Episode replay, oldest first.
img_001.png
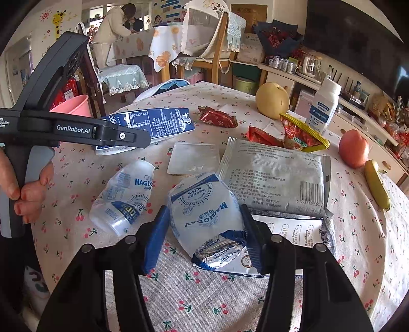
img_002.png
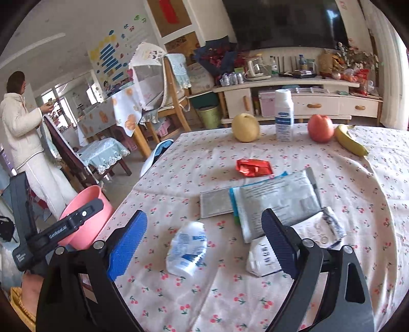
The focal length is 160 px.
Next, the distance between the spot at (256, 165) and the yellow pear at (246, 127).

129 millimetres

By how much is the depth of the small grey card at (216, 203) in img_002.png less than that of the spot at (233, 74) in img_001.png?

1097 millimetres

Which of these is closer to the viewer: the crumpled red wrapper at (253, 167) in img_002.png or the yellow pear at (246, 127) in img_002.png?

The crumpled red wrapper

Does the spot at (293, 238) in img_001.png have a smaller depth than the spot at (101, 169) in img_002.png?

Yes

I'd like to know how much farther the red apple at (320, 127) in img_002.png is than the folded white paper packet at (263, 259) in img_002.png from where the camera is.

139 millimetres

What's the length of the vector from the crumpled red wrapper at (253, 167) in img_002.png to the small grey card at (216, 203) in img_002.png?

110 millimetres

